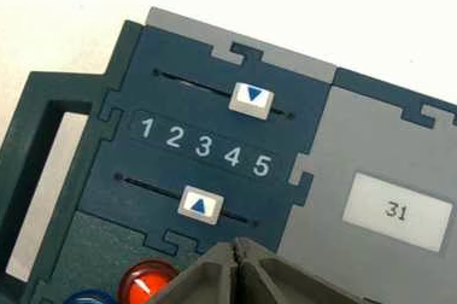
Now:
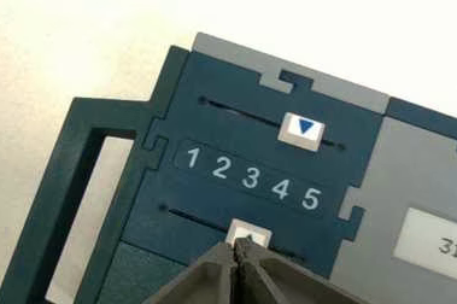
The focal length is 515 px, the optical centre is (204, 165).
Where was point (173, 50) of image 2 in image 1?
[127, 24]
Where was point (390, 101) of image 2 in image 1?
[337, 72]
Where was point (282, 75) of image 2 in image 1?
[233, 47]
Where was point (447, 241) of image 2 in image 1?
[393, 205]
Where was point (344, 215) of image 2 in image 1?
[294, 180]
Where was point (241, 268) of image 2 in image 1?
on the gripper
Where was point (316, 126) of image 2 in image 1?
[264, 93]
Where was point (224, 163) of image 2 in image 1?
[178, 132]
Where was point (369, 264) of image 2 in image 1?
[319, 228]
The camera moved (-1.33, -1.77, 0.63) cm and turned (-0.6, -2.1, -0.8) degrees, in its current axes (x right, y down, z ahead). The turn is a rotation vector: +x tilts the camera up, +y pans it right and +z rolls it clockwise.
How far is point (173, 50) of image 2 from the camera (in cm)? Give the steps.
Match in image 1: (127, 24)
Lens distortion: small
Corrected for the turn = (127, 24) rotated by (0.6, 2.1, 0.8) degrees = (148, 18)
Parallax in y = 18 - 50 = -32 px
Pixels from centre = 18 - 165 = -147 px
Depth = (focal length * move down - pixels from centre * move ahead) / parallax = (515 * (-1.77) - (-147) * 0.63) / (-32) = (-911.55 - (-92.61)) / (-32) = -818.94 / (-32) = 25.6 cm
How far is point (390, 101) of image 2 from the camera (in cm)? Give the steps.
Match in image 1: (337, 72)
Lens distortion: small
Corrected for the turn = (337, 72) rotated by (0.6, 2.1, 0.8) degrees = (359, 67)
Parallax in y = 67 - 101 = -34 px
Pixels from centre = 67 - 165 = -98 px
Depth = (focal length * move down - pixels from centre * move ahead) / parallax = (515 * (-1.77) - (-98) * 0.63) / (-34) = (-911.55 - (-61.74)) / (-34) = -849.81 / (-34) = 25.0 cm
